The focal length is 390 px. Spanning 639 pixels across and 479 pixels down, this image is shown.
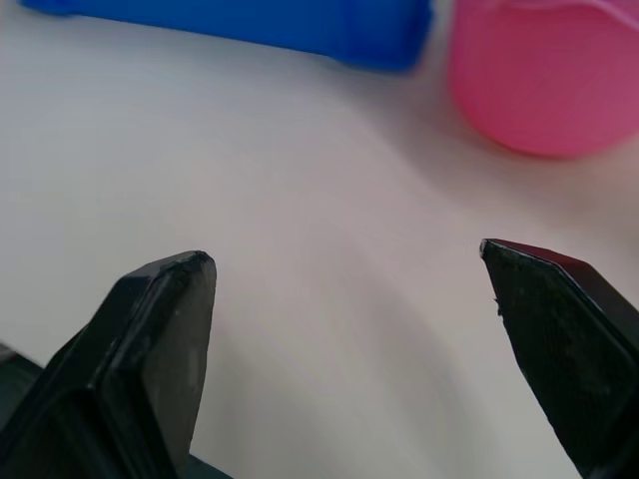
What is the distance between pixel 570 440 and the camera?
67mm

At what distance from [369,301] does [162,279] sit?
101 mm

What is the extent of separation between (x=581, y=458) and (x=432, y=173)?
0.444ft

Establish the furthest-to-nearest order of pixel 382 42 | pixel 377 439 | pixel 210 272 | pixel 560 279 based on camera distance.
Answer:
pixel 382 42 → pixel 377 439 → pixel 210 272 → pixel 560 279

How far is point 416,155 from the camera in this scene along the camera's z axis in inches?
7.38

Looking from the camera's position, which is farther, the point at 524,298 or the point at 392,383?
the point at 392,383

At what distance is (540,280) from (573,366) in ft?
0.053

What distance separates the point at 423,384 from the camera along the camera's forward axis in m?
0.134

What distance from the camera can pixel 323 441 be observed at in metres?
0.131

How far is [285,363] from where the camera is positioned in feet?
0.480

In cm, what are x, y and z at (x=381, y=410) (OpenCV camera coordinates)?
(2.2, 6.0, 13.5)

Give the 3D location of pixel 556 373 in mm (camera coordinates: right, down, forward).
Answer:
(43, 25, 70)

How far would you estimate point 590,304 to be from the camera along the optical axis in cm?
6.2

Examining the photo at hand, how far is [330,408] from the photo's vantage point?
0.451 feet

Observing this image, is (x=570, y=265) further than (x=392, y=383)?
No

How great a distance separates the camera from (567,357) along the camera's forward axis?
67 millimetres

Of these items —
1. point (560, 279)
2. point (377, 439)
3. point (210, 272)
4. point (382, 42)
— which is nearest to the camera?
point (560, 279)

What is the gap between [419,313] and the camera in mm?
148

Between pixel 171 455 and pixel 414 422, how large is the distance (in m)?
0.089

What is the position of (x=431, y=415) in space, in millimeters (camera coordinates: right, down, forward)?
(37, 59, 127)

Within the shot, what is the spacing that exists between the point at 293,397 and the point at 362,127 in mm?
132

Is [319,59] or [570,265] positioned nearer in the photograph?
[570,265]
